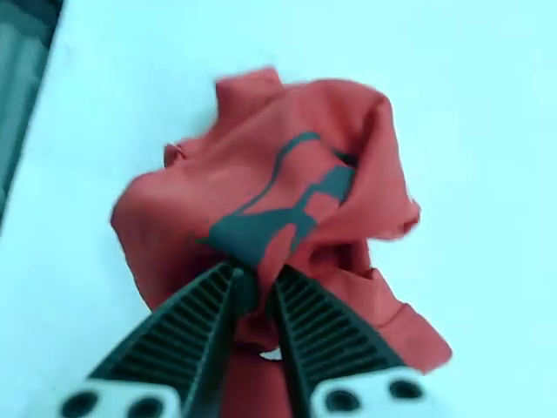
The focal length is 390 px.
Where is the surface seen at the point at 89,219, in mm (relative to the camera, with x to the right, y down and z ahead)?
(-146, 9, 304)

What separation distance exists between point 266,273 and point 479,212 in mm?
154

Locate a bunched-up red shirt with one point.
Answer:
[288,199]

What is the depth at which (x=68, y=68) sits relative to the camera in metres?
0.32

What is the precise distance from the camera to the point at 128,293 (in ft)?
0.95

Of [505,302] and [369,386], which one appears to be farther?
[505,302]

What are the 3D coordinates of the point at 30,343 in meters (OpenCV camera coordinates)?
(-0.197, 0.107, 0.312)

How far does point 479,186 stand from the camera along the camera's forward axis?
0.742 feet

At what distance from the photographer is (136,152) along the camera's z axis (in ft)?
0.97

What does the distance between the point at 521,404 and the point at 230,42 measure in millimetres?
287

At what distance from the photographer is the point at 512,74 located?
0.23 metres

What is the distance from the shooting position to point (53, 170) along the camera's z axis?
0.32 meters

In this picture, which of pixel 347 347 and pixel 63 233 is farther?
pixel 63 233

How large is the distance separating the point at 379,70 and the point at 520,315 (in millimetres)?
164

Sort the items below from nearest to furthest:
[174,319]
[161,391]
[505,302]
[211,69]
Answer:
[161,391] < [174,319] < [505,302] < [211,69]

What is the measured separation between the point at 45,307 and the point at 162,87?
0.638 ft

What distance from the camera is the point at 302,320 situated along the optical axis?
0.10m

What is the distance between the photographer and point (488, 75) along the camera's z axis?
0.23 meters
